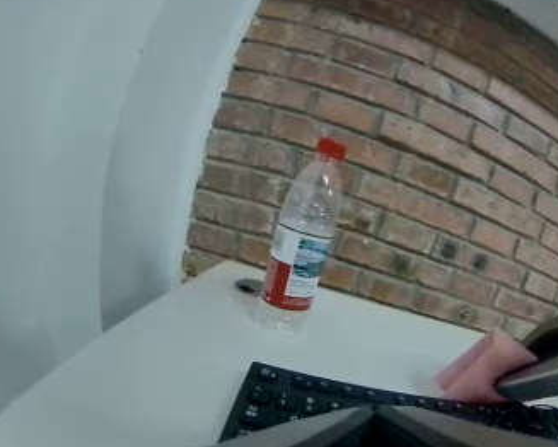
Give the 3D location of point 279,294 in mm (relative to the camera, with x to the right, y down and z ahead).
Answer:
(-2, 78, 285)

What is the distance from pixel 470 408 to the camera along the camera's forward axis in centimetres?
14.7

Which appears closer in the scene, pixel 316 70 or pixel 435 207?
pixel 435 207

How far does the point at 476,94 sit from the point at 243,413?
614 millimetres

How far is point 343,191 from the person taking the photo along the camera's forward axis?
47.0 centimetres

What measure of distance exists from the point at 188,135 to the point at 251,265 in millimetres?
267

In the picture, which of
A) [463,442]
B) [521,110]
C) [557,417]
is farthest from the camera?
[521,110]

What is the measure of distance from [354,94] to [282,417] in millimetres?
502

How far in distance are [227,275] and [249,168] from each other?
0.201 m

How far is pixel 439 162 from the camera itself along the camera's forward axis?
42.5cm

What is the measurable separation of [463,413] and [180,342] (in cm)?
28.1

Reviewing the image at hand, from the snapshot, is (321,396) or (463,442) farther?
(321,396)

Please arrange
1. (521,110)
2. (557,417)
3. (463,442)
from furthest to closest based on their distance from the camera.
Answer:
(521,110), (557,417), (463,442)

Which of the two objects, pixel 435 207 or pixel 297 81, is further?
pixel 297 81

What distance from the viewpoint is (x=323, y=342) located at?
0.952ft

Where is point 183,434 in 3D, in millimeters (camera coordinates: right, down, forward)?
(-75, 134, 143)

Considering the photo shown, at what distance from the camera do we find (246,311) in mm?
336

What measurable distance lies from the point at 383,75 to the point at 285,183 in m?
0.272

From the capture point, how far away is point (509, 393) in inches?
5.24

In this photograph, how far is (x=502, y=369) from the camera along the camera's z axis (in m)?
0.147

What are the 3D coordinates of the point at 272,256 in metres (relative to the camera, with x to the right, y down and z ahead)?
(-0.008, 0.037, 0.295)

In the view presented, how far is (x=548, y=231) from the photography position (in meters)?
0.365

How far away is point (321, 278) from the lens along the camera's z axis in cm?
48.9
